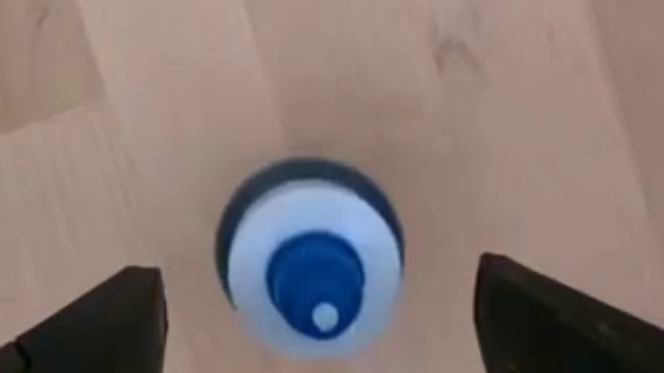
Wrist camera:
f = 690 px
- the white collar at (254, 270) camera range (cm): 10.1
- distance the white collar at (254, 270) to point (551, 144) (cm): 12.3
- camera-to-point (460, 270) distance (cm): 19.9
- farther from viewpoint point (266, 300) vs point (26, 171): point (26, 171)
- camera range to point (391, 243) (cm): 10.4
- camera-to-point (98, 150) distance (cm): 18.8
